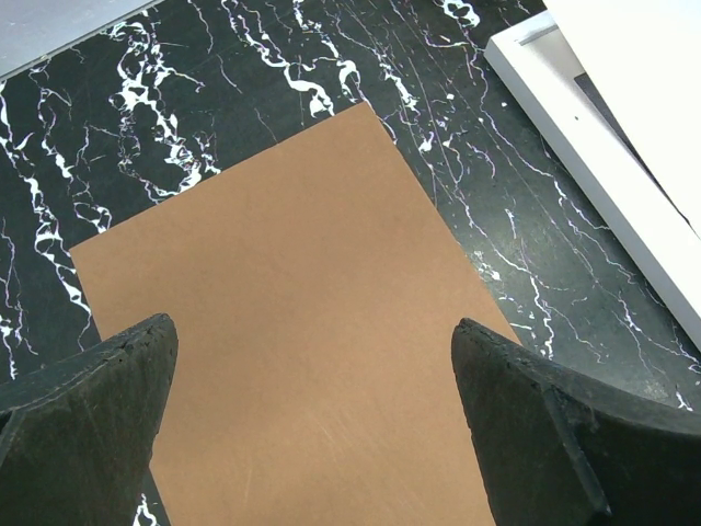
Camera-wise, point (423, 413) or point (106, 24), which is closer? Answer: point (423, 413)
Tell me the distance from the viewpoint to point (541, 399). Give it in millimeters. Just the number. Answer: 91
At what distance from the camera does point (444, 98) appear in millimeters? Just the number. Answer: 444
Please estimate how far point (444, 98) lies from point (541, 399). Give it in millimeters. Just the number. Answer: 398
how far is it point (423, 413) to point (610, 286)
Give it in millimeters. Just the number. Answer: 183
